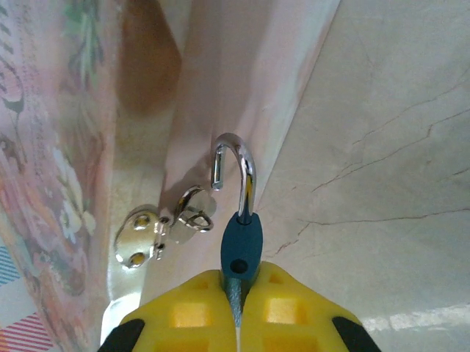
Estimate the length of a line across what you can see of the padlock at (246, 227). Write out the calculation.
Physical span: about 1.1 cm
Opposite edges: (225, 230), (260, 226)
Span in pixels = sqrt((260 - 225)^2 + (230 - 226)^2) = 35 px
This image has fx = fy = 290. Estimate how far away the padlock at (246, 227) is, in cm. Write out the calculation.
Distance = focal length * physical span / span in pixels = 290 * 1.1 / 35 = 9.1 cm
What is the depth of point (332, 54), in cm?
10.9
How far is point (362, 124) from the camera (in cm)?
10.8
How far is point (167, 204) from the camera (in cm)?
8.7
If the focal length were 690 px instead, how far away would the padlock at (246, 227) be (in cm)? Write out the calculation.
Distance = focal length * physical span / span in pixels = 690 * 1.1 / 35 = 21.7 cm
